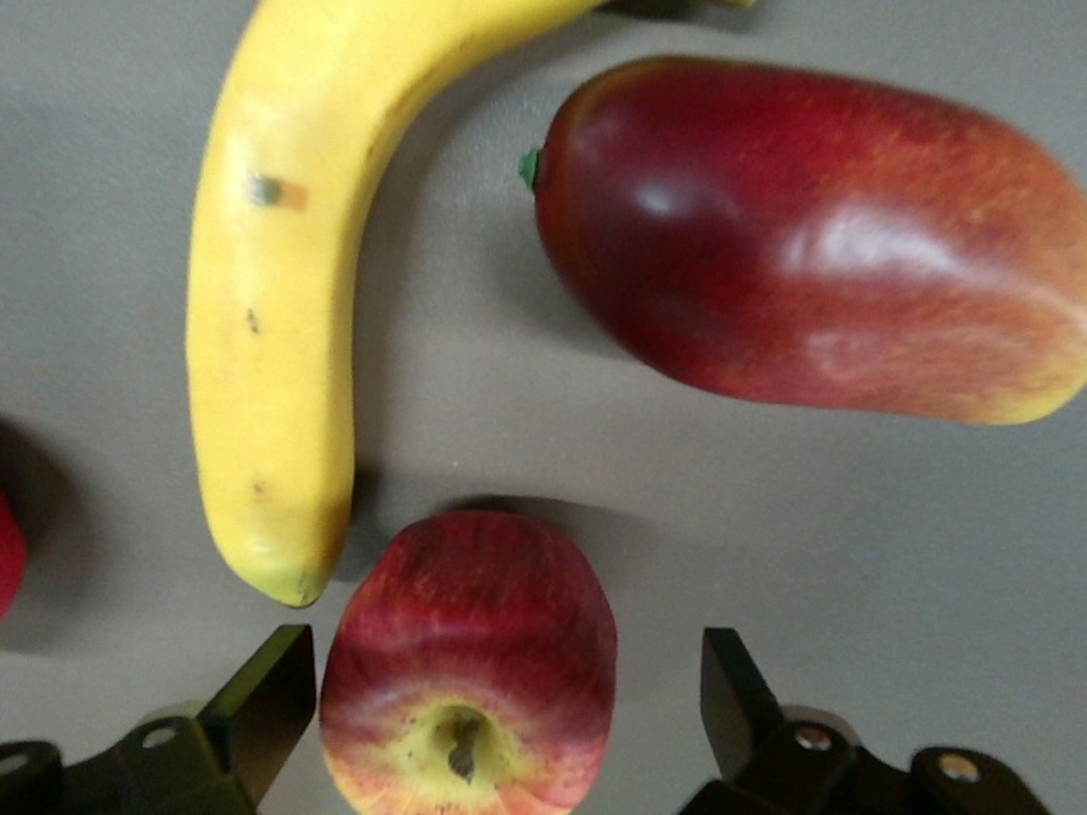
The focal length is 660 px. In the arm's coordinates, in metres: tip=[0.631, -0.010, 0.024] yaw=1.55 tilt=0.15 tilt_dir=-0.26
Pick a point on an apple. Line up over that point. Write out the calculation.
Apple: at (466, 681)
Going straight down, the gripper lands at: (507, 663)
Gap right in the image ≈ -0.004 m
Gap up in the image ≈ 0.019 m, ignoring height (the point only appears below the landing spot because of the viewpoint)
Image right, in the arm's axes = (cos(yaw), sin(yaw)) = (cos(1.55), sin(1.55)) = (0.021, 1.000)
Image up, in the arm's axes = (-sin(yaw), cos(yaw)) = (-1.000, 0.021)
Move = gap right * image right + gap up * image up = -0.004 * (0.021, 1.000) + 0.019 * (-1.000, 0.021) = (-0.019, -0.004) m
Goal = tip + move = (0.631, -0.010) + (-0.019, -0.004) = (0.612, -0.014) m
Distance to move = sqrt((-0.019)^2 + (-0.004)^2) = 0.019 m
Lined up before the move (within 0.02 m)? 0.019 < 0.02, so yes
